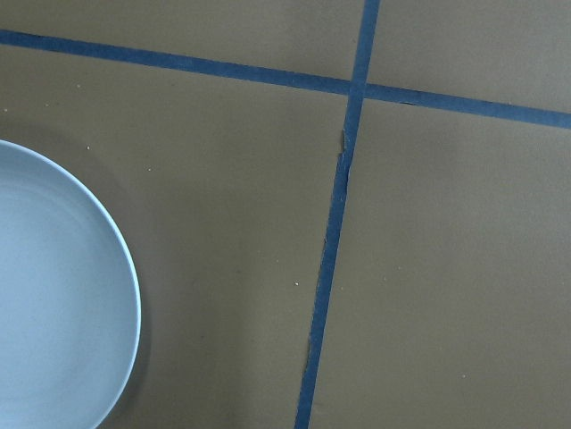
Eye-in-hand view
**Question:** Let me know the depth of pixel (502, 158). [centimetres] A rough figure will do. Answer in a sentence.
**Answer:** The z-distance from the camera to pixel (502, 158) is 28 cm.

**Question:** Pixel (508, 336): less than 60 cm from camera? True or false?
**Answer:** True

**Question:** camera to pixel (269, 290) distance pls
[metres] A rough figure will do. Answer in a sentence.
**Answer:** Pixel (269, 290) appears at a camera distance of 0.30 m.

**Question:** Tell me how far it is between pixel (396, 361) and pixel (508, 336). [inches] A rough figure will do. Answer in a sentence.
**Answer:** The segment joining pixel (396, 361) and pixel (508, 336) has a length of 3 in.

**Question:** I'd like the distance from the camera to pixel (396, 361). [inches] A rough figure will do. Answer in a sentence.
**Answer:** The distance from the camera to pixel (396, 361) is 12 in.

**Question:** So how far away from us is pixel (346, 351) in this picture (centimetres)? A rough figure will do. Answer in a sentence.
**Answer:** In this image, the depth of pixel (346, 351) is roughly 30 cm.

